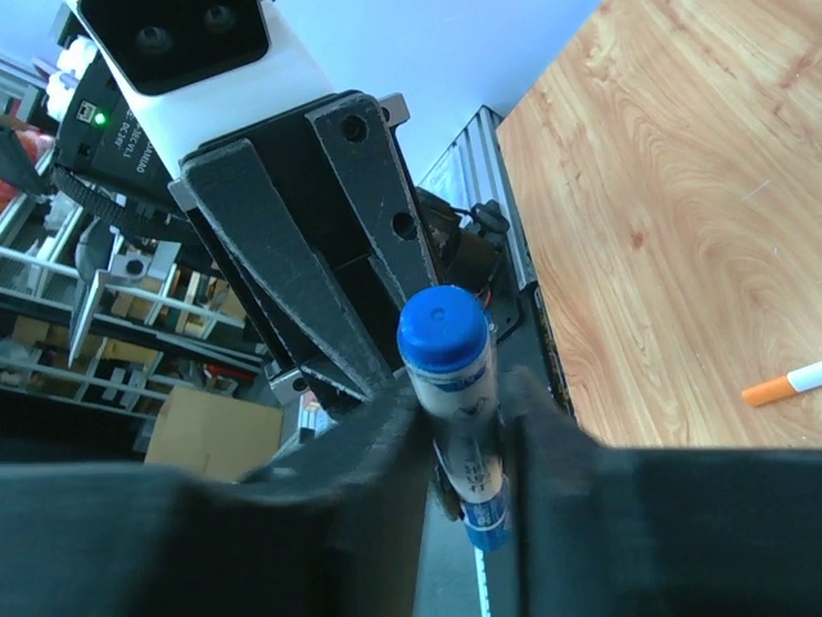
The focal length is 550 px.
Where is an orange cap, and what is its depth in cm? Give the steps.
Location: (771, 391)
Endpoints: (745, 400), (790, 384)
Span in pixels = √((790 - 745)² + (400 - 384)²) = 48 px
True span ≈ 2.7 cm
Depth = focal length × true span / span in pixels = 550 × 2.7 / 48 = 30.9 cm
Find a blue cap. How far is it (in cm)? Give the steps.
Location: (442, 320)
Endpoints: (400, 323), (486, 335)
Span in pixels = √((486 - 400)² + (335 - 323)²) = 87 px
True span ≈ 1.4 cm
Depth = focal length × true span / span in pixels = 550 × 1.4 / 87 = 8.9 cm
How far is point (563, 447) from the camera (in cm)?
8.4
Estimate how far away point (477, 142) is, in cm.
79.5
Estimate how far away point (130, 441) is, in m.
4.346
